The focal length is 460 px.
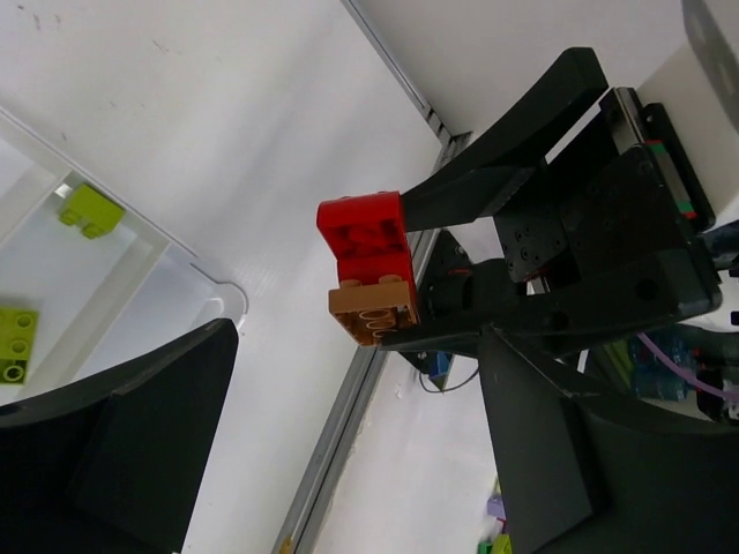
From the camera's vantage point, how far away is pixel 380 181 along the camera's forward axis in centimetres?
56.9

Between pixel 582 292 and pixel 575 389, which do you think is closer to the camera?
pixel 575 389

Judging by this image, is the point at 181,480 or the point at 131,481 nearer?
the point at 131,481

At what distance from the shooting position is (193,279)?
38.4cm

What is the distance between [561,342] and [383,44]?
54.1 centimetres

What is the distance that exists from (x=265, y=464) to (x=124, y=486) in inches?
14.67

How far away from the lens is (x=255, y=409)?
424 millimetres

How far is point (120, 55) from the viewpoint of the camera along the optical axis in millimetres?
356

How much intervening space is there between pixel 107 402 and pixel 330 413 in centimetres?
42.6

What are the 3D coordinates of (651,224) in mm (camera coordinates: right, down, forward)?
(94, -19, 150)

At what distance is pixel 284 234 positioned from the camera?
0.460 meters

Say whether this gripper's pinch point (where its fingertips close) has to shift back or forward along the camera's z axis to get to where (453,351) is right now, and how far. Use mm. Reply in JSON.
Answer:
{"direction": "forward", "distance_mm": 65}

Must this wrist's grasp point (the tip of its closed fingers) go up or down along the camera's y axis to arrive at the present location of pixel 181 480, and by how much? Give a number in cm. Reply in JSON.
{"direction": "down", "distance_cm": 3.2}

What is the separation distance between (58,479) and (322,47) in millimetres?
534

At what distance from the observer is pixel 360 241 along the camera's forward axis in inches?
7.03

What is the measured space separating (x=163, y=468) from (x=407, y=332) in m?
0.117

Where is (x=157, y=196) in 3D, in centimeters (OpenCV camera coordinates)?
(-17.4, -6.9, 37.1)

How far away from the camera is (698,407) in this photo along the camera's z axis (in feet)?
12.502

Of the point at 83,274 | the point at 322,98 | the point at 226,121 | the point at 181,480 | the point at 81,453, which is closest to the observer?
the point at 81,453

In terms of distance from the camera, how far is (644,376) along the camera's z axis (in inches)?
152.72

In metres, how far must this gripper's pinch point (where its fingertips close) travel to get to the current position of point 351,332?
0.049

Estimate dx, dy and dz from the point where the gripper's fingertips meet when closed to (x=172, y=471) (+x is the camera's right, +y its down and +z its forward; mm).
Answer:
(-40, 27, -45)

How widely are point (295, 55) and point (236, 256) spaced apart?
0.760 ft

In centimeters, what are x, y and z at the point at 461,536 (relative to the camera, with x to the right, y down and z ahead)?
(13.1, 36.3, 64.1)

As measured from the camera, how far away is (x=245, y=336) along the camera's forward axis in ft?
1.380

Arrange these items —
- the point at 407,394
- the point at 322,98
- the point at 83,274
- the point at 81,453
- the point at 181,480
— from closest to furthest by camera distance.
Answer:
the point at 81,453 → the point at 181,480 → the point at 83,274 → the point at 322,98 → the point at 407,394

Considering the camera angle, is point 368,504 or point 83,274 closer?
point 83,274
